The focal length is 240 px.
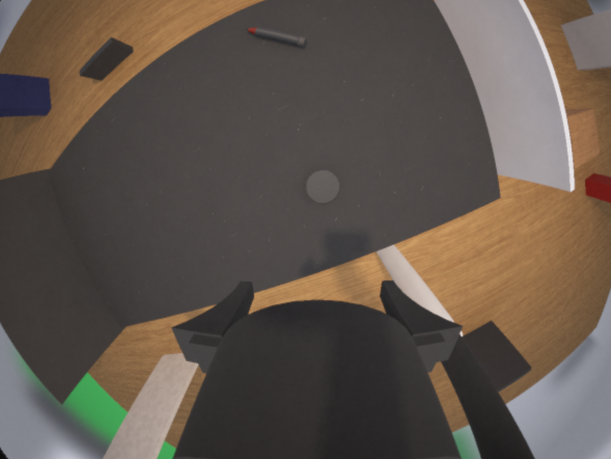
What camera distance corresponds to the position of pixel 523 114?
13.31 inches

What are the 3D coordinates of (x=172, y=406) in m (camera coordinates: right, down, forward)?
(-0.922, 1.220, 1.151)

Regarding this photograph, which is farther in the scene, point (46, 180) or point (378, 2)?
point (46, 180)

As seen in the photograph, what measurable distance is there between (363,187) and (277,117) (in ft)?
0.619

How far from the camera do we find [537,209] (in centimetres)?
125.4

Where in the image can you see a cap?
(323, 186)

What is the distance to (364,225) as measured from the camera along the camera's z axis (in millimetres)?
420

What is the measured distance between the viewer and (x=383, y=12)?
11.51 inches

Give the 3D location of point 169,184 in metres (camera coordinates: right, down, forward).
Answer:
(-0.264, -0.086, 0.406)

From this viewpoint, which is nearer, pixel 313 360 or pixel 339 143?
pixel 313 360

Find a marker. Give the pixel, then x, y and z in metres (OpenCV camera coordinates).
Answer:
(278,35), at (-0.048, -0.321, 0.305)

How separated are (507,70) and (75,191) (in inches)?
43.45

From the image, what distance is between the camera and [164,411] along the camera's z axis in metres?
1.108

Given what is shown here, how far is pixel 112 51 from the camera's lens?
86.3cm

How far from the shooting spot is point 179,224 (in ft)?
1.415

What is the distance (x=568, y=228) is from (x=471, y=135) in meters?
2.419

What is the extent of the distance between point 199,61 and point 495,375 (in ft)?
7.361

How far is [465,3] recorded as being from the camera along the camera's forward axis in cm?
29.4

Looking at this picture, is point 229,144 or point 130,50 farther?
point 130,50
